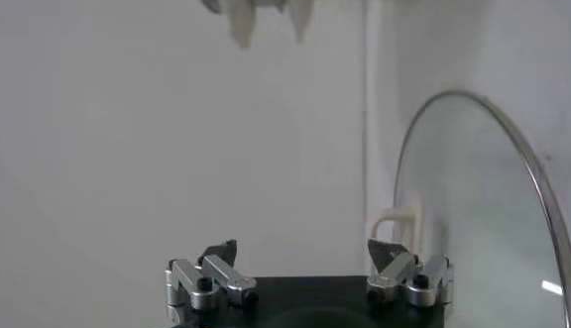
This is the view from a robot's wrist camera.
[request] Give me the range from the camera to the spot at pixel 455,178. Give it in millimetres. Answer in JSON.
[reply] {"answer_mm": 276}
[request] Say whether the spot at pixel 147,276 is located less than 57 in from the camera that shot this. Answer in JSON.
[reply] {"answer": true}
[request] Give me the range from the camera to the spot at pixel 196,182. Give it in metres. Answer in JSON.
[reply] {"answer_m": 0.677}
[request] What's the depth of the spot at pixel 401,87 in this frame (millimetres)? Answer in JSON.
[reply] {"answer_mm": 414}
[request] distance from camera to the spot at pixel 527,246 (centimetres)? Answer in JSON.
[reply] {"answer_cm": 19.0}
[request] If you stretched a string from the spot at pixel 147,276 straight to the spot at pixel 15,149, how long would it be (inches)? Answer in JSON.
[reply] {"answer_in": 15.4}
